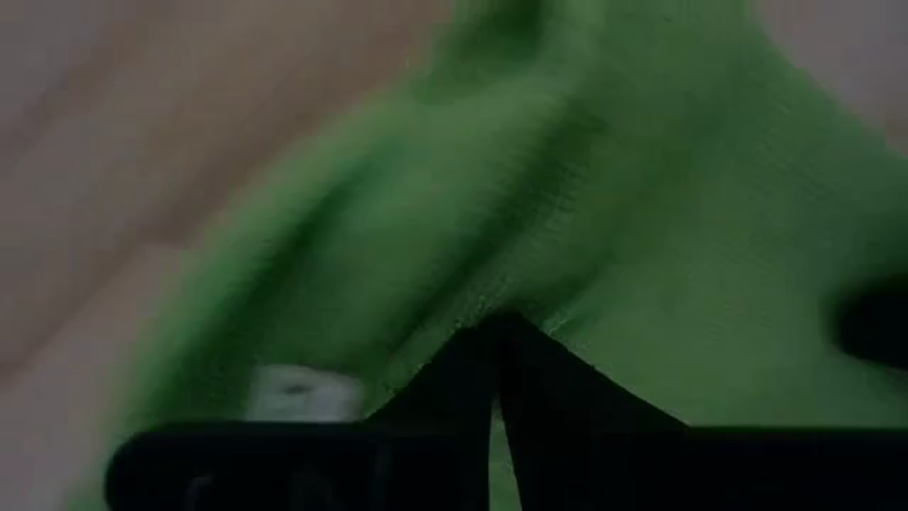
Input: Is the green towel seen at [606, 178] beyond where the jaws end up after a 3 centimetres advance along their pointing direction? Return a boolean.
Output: False
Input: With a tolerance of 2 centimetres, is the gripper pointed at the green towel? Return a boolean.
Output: False
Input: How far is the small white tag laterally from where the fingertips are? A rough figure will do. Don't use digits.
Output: Five centimetres left
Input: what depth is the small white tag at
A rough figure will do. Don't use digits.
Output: Eleven centimetres
